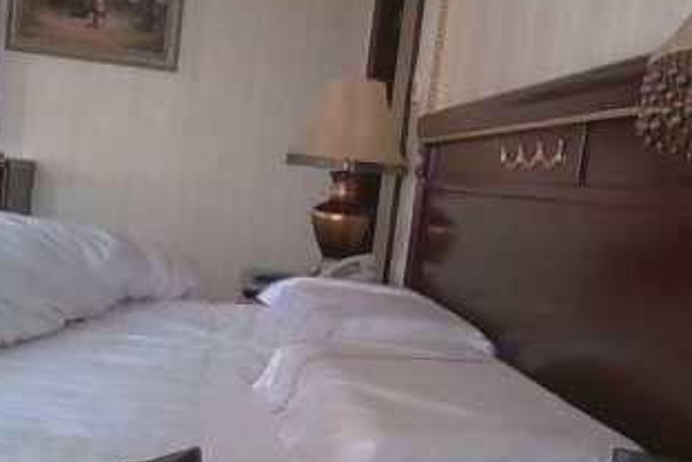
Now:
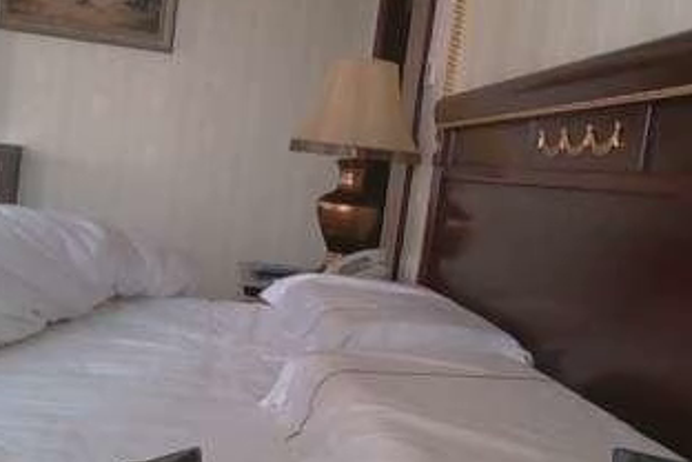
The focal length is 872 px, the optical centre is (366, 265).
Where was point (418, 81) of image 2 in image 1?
[405, 98]
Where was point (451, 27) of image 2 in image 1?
[433, 49]
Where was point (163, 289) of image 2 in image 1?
[169, 292]
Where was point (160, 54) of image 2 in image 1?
[165, 73]
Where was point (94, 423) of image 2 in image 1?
[111, 400]
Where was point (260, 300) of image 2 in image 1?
[257, 302]
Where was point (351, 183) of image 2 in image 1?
[343, 193]
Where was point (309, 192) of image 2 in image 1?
[306, 202]
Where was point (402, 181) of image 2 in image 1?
[392, 191]
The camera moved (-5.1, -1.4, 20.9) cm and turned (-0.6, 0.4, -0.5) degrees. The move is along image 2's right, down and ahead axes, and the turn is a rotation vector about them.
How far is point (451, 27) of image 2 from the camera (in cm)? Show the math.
Match in image 1: (433, 49)
Lens distortion: small
With the camera's turn undone = (433, 49) rotated by (0.6, -0.4, 0.5) degrees = (429, 40)
Shift in x = 429 − 451 = -22 px
Pixels from centre = 429 − 366 = 63 px
Depth = (focal length × move right − pixels from centre × move ahead) ÷ shift = (872 × (-5.1) − 63 × 20.9) ÷ (-22) = (-4447.2 − 1316.7) ÷ (-22) = -5763.9 ÷ (-22) = 262.0 cm
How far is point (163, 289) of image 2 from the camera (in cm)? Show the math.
Match in image 1: (169, 292)
Lens distortion: small
With the camera's turn undone = (169, 292) rotated by (0.6, -0.4, 0.5) degrees = (162, 281)
Shift in y = 281 − 289 = -8 px, too small to triangulate
Depth by eye ≈ 203.1 cm
